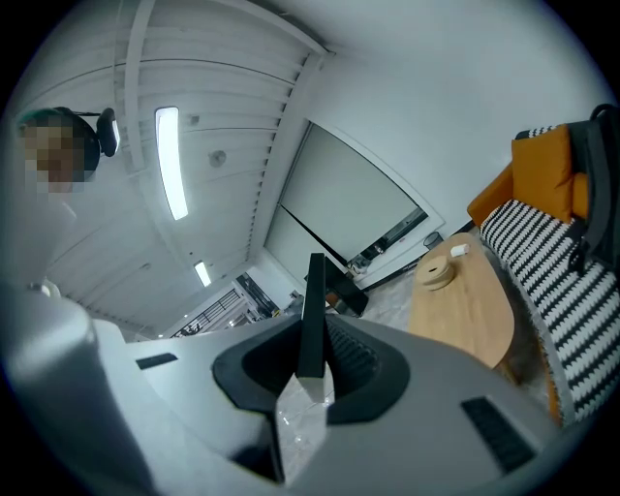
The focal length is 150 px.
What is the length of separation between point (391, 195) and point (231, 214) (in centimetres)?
274.9

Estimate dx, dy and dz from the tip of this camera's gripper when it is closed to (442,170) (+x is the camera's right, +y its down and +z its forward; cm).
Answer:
(133.8, -81.9, 101.9)

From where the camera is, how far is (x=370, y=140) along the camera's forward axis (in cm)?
143.7

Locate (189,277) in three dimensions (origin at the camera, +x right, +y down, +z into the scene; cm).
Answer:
(-275.0, 72.5, 262.5)

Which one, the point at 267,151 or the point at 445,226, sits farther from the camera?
the point at 267,151

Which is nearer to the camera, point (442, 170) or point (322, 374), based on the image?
point (322, 374)

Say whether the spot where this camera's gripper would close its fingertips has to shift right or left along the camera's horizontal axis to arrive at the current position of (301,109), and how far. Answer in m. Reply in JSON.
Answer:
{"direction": "left", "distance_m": 0.161}

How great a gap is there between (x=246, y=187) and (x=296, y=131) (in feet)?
4.253

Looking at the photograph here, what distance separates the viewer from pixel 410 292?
1515 millimetres

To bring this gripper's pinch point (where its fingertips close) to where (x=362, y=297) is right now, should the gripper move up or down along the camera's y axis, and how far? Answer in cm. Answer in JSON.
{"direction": "down", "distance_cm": 80.6}

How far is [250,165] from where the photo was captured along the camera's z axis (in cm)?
209.9

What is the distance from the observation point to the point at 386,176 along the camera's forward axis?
1.633 meters

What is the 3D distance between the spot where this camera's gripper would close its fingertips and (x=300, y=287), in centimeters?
406.0

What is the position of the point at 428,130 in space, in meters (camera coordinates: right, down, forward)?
(1.146, -1.144, 1.001)

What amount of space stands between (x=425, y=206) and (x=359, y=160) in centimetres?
101.1

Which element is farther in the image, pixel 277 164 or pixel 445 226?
pixel 277 164

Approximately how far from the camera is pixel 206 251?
2.662 meters

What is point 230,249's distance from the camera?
3.396 m

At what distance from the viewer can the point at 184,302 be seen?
9.758 feet

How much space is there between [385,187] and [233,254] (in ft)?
12.503

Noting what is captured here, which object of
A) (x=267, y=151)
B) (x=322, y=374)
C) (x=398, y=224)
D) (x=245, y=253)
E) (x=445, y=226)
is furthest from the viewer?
(x=245, y=253)

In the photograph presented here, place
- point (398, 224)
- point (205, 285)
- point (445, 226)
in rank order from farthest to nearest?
1. point (205, 285)
2. point (398, 224)
3. point (445, 226)

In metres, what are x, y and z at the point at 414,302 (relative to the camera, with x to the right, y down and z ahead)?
(0.609, 0.352, 0.752)

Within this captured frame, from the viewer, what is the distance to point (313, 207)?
2.609 metres

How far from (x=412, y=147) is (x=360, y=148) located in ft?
1.965

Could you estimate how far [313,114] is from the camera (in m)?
1.601

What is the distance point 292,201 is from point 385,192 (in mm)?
1751
